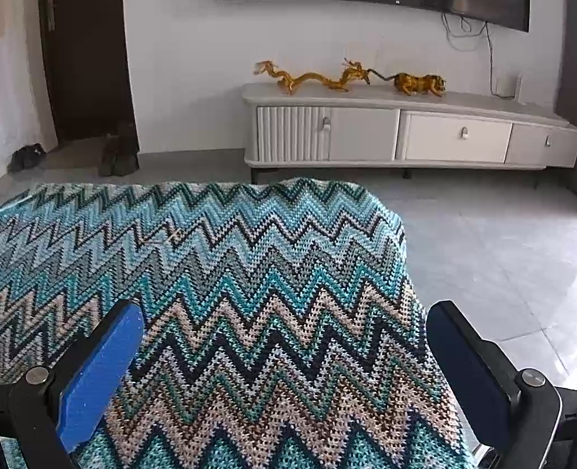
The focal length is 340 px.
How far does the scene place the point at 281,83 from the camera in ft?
4.608

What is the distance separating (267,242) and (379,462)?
0.256 meters

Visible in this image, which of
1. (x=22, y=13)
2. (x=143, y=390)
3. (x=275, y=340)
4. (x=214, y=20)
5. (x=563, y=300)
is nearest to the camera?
(x=143, y=390)

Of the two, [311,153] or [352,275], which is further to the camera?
[311,153]

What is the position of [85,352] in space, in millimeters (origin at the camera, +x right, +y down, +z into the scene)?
(-53, 32, 76)

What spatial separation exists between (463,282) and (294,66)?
1.146 m

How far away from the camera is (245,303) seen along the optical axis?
0.992 feet

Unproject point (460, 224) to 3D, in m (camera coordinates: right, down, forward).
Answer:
(0.696, -0.031, 1.268)

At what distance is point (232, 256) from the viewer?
0.358 meters

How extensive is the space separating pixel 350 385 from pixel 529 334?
87.7 cm

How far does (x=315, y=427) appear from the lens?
0.669ft

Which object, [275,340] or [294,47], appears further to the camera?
[294,47]

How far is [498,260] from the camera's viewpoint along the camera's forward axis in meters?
1.071

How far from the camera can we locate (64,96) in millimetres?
2011

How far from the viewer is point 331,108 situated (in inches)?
50.63

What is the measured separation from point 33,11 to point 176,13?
1.477 metres

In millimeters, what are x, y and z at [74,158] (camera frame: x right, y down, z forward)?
(-1420, -479, 1912)

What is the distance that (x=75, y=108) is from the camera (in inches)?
81.17

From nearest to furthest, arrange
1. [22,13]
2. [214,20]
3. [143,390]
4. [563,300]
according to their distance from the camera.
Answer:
1. [143,390]
2. [563,300]
3. [214,20]
4. [22,13]

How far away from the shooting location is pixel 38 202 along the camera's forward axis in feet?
1.460

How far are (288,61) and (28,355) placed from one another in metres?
1.498

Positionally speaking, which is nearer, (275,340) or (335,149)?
(275,340)

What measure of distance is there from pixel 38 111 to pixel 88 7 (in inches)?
33.87
